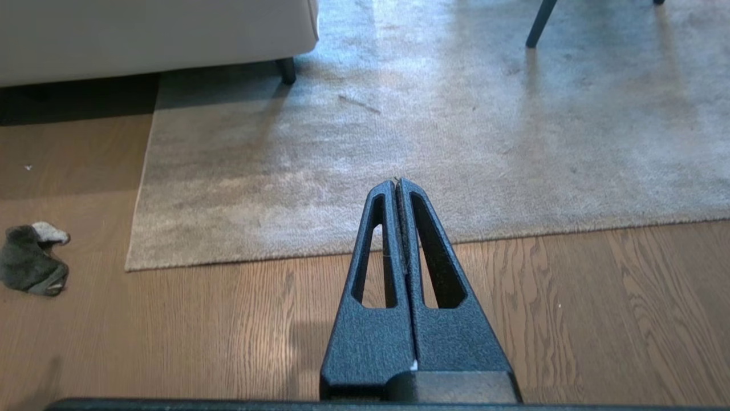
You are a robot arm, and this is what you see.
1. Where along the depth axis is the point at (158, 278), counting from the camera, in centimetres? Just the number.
74.2
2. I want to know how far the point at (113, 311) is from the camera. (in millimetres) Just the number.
720
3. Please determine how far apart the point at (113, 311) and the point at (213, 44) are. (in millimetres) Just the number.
560
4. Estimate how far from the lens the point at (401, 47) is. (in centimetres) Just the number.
93.7
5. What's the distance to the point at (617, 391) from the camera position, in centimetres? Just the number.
61.8
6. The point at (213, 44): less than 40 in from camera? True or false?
True
